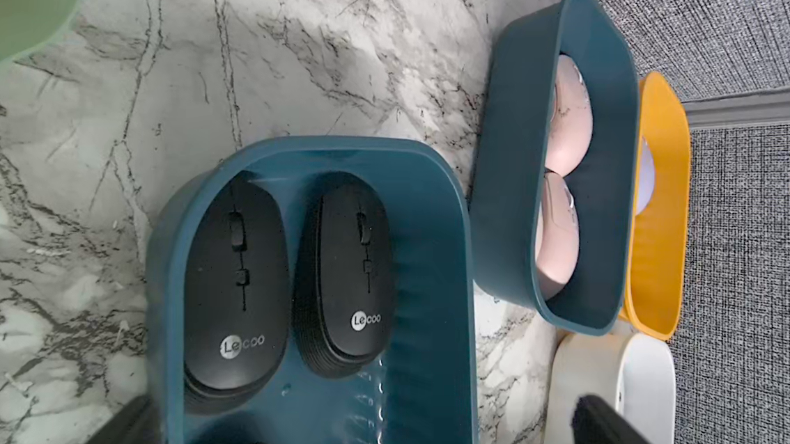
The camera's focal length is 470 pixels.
I need to center on the dark teal plastic box near x=428, y=380. Shift left or right?
Answer:
right
Distance the end effector must still advance to draw even with the dark teal plastic box near x=428, y=380 in cm? A rough figure will do.
Answer:
12
